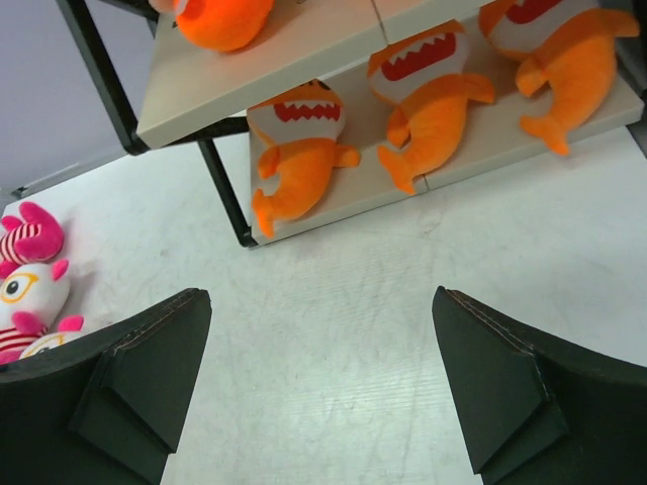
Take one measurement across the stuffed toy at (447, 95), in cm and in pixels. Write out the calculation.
Physical size: about 12.3 cm
Edges: (386, 127), (485, 77)
Size in the image = sqrt((485 - 386)^2 + (127 - 77)^2) = 111 px
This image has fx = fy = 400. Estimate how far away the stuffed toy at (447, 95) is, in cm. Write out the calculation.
Distance = focal length * physical size / size in the image = 400 * 12.3 / 111 = 44.3 cm
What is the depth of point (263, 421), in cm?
43.1
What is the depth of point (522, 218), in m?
0.417
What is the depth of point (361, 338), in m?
0.429
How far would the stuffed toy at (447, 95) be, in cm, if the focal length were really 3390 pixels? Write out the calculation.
Distance = focal length * physical size / size in the image = 3390 * 12.3 / 111 = 375.6 cm
